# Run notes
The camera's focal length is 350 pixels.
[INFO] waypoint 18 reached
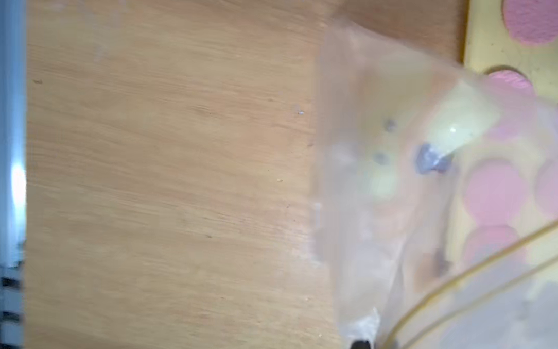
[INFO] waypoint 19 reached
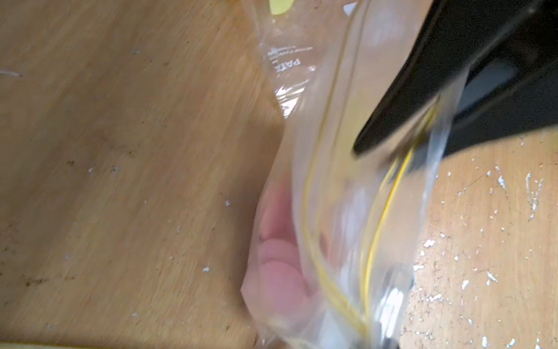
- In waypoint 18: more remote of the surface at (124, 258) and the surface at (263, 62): surface at (124, 258)
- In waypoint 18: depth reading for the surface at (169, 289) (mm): 293
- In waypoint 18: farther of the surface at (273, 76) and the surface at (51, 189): surface at (51, 189)
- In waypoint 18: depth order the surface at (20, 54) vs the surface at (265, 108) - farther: surface at (20, 54)
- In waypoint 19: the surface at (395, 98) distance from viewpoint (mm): 107
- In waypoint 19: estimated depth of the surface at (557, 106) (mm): 75
